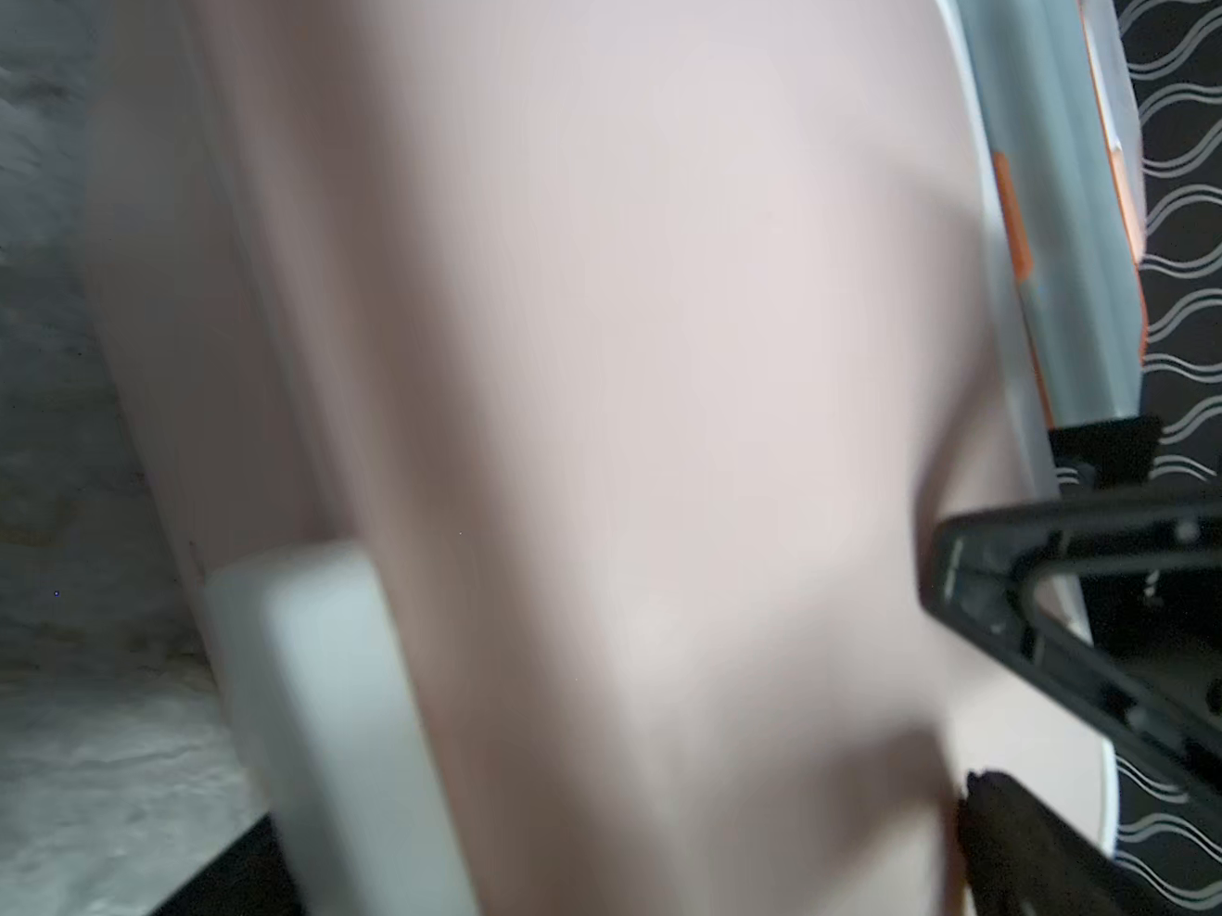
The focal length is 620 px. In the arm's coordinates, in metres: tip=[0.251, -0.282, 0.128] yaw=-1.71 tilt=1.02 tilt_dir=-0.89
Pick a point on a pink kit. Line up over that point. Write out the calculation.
Pink kit: pixel (605, 372)
Spot straight below the gripper: (664, 816)
Gap right in the picture ≈ -0.041 m
Gap up in the picture ≈ 0.049 m
Picture right, in the arm's axes = (cos(yaw), sin(yaw)) = (cos(-1.71), sin(-1.71)) = (-0.139, -0.990)
Picture up, in the arm's axes = (-sin(yaw), cos(yaw)) = (0.990, -0.139)
Move = gap right × picture right + gap up × picture up = -0.041 × (-0.139, -0.990) + 0.049 × (0.990, -0.139) = (0.054, 0.034) m
Target = tip + move = (0.251, -0.282) + (0.054, 0.034) = (0.305, -0.248) m
Distance to move = √(0.054² + 0.034²) = 0.064 m
Lined up before moving (within 0.02 m)? 0.064 ≥ 0.02, so no
